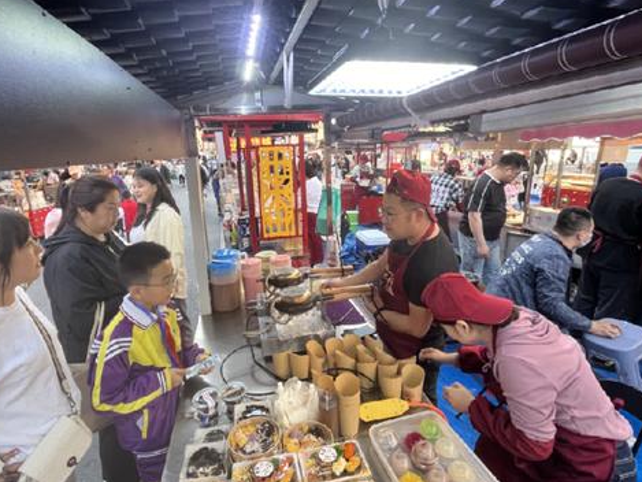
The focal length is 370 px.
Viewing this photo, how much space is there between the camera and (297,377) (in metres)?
1.77

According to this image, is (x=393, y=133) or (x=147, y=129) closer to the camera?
(x=147, y=129)

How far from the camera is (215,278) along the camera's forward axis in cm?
272

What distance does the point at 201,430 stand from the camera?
1495 millimetres

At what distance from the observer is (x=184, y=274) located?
3.47 m

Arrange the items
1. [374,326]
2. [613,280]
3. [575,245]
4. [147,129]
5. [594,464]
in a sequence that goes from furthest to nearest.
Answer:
1. [613,280]
2. [575,245]
3. [374,326]
4. [147,129]
5. [594,464]

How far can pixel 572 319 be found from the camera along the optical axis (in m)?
2.82

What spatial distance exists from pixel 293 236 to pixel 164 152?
2.20 m

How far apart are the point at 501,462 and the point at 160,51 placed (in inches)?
114

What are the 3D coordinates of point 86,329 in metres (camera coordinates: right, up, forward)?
(-1.29, -0.49, 1.96)

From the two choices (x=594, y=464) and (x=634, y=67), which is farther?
(x=634, y=67)

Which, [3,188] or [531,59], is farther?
[3,188]

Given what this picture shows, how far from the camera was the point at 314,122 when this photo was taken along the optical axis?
3.78m

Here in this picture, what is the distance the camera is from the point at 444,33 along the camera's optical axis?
2.92 meters

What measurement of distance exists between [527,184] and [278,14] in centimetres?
577

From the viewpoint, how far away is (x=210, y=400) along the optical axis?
159cm

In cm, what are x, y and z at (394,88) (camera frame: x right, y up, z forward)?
(48, 100, 248)

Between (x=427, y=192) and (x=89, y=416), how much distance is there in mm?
2053

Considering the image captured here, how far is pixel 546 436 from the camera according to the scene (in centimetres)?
134

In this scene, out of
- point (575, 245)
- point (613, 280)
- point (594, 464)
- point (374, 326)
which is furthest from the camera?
point (613, 280)

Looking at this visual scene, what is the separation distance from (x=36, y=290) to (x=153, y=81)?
553cm

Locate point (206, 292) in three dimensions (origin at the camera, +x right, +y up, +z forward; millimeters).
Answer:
(-877, -395, 2750)

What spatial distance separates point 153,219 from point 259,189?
1.14 m
